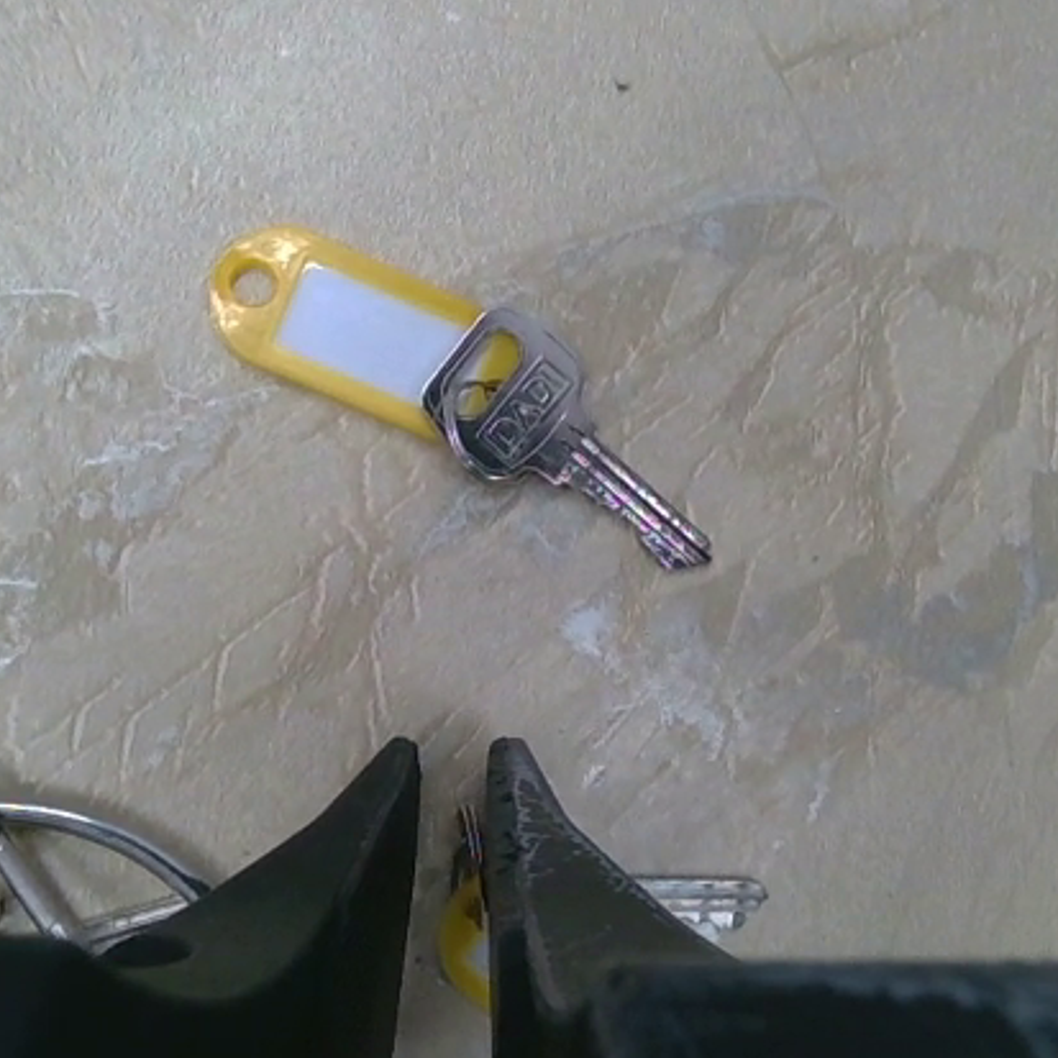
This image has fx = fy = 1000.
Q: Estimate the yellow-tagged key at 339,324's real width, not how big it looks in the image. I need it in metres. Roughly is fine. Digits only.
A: 0.02
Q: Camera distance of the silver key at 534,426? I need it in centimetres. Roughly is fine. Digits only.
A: 15
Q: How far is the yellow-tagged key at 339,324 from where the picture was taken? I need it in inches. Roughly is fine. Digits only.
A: 6
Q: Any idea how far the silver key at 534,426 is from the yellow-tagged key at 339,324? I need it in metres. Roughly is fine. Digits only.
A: 0.03
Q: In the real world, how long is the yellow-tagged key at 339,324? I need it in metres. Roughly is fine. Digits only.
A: 0.04
